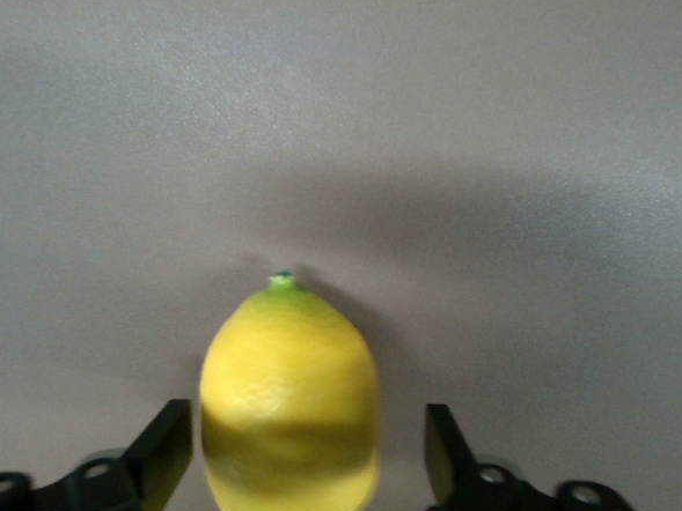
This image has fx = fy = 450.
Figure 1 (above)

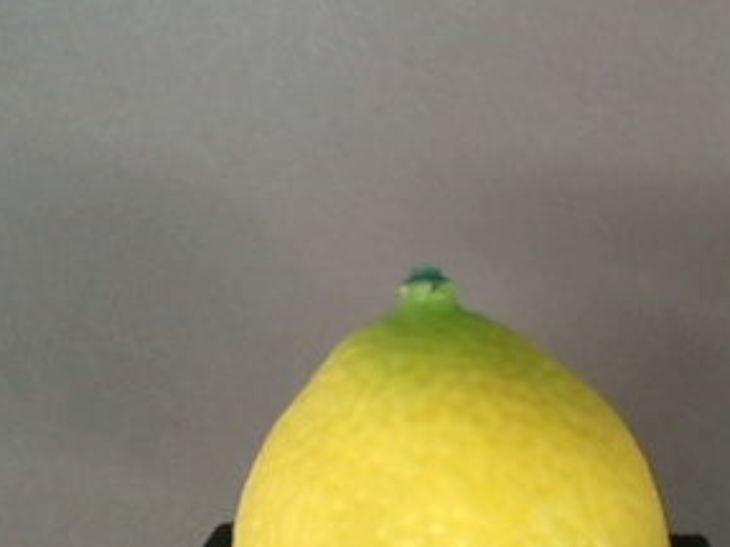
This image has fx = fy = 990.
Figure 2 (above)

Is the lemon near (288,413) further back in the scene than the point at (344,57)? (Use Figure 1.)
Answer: no
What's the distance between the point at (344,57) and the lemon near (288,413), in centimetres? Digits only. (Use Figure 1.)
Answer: 12.2
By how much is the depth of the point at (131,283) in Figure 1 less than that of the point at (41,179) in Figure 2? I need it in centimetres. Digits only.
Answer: 12.1
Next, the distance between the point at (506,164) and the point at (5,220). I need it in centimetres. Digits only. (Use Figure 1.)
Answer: 19.7
